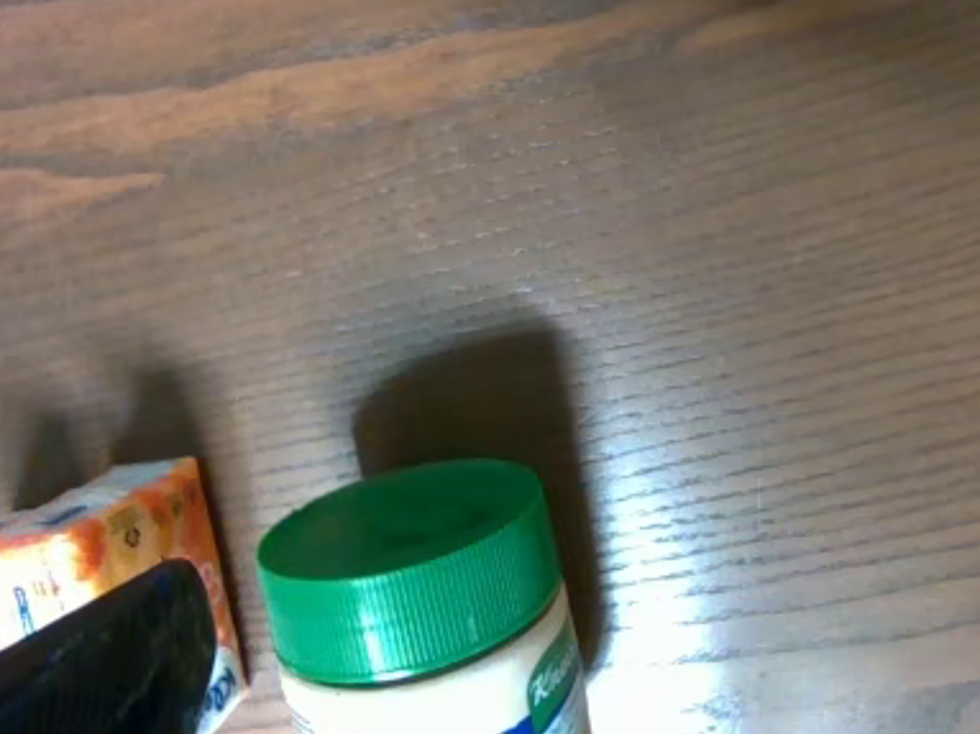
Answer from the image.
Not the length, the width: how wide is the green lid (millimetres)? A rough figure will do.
That'd be about 60 mm.
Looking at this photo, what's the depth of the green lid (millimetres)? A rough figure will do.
I'd say 161 mm.
